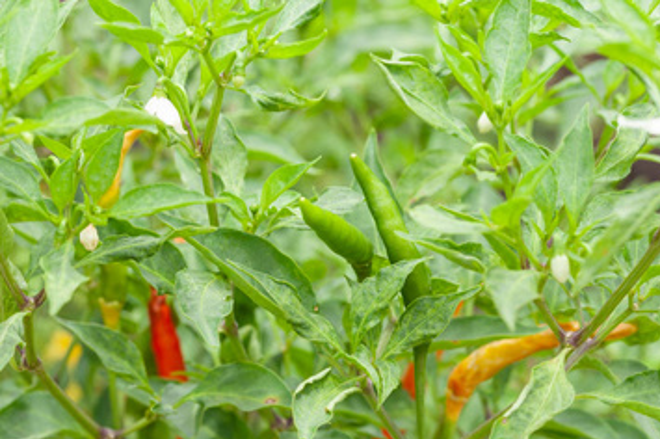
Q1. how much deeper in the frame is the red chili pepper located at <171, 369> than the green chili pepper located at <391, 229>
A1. 8 cm

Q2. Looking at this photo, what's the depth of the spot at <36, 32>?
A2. 41 cm

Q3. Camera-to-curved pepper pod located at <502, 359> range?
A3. 47 cm

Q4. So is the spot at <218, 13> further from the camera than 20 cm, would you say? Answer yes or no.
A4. yes

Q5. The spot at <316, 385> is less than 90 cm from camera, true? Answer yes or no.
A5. yes

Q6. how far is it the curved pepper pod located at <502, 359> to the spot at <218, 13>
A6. 15 cm

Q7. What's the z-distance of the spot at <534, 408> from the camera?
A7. 41 cm

